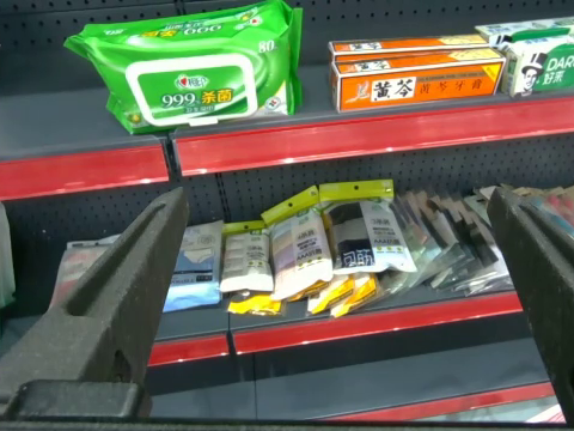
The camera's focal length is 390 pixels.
How much farther from the camera is the point at (288, 178) than the point at (99, 19)? Round it.
24 cm
camera to the point at (506, 366) distance pls
Round it.
96 cm
What's the as-the-crow-flies distance from the point at (91, 102) to the point at (382, 240)? Round it.
50 cm
Relative to the camera, is the point at (199, 271) farther off than the point at (91, 102)?
yes
Camera-to-point at (203, 401) range? Round it.
96 cm
Find the distance between the point at (382, 240) and the camera. Round it.
71 cm
The point at (288, 178) is how far from the point at (99, 19)? Round it.
43 cm
Compute the norm of the vector from the point at (199, 271) to the point at (506, 366). Round it.
80 cm
